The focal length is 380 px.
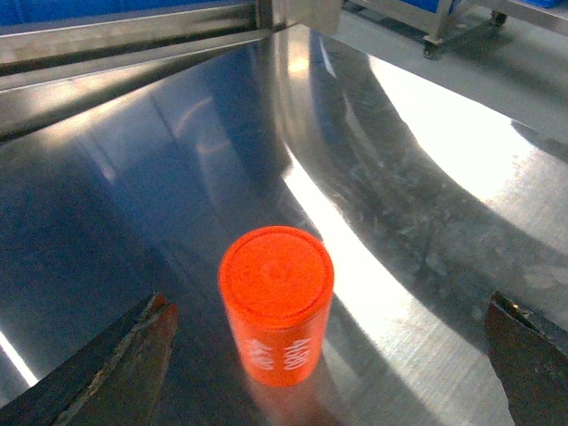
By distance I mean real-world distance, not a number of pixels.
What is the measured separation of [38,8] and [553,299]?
0.53m

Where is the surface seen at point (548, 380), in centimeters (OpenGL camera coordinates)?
(5.4, -3.5, -7.3)

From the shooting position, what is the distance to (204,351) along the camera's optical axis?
0.707 ft

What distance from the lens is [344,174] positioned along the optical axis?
1.054ft

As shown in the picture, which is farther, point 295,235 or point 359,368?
point 359,368

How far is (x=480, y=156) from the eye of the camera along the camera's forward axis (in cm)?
33.4

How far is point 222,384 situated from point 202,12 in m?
0.43

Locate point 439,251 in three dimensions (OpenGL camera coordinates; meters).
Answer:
(0.113, -0.028, -0.267)

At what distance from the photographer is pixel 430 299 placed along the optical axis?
0.796 ft

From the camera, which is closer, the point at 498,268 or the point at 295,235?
the point at 295,235

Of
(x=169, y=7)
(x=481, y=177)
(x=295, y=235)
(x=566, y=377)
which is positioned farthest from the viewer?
(x=169, y=7)

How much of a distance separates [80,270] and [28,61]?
0.781 feet

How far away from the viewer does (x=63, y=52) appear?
0.38 meters

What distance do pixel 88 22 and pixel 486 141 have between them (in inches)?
16.32

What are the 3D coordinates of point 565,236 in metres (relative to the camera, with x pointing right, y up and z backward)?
(0.211, -0.018, -0.270)

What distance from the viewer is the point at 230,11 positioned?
0.48 meters

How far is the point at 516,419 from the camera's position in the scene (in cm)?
8.5

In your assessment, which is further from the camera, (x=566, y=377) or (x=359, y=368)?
(x=359, y=368)

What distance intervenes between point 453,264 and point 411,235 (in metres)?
0.04

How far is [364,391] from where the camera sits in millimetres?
204

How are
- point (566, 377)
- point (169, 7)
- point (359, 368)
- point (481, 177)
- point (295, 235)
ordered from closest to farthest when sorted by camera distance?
point (566, 377) → point (295, 235) → point (359, 368) → point (481, 177) → point (169, 7)

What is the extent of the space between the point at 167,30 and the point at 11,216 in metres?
0.27

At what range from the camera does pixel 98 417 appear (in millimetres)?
69
